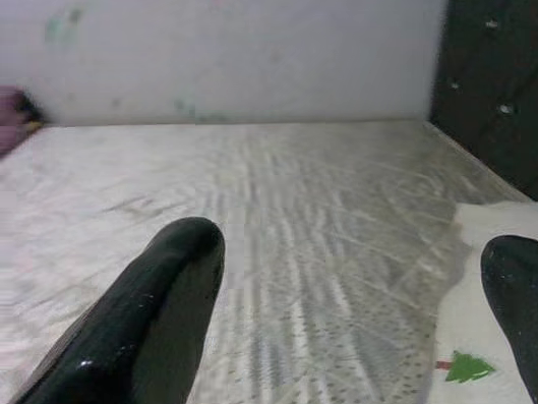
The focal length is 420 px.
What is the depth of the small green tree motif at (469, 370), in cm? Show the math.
Physical size: about 3.6 cm
Endpoints: (449, 365), (487, 375)
Size in pixels = sqrt((487 - 449)^2 + (375 - 365)^2) = 39 px
Depth = focal length * physical size / size in pixels = 420 * 3.6 / 39 = 38.8 cm
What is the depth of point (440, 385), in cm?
39.1
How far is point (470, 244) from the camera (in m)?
0.63
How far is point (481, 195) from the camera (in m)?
0.96
